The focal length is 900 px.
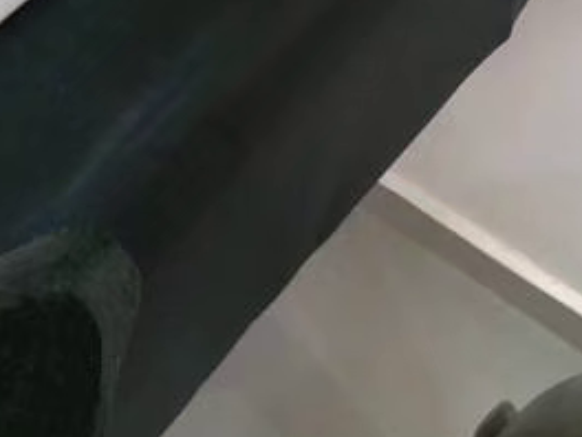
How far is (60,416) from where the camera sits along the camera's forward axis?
8.0cm

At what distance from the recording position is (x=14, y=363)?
0.08 m

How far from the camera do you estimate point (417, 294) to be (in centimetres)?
99.2

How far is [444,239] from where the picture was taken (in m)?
0.98

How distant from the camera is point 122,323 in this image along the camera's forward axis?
9.7 cm

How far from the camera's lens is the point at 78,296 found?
0.09m

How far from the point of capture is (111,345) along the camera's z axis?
0.306 feet

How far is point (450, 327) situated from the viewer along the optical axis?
0.98 metres

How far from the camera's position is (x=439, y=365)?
0.96 meters
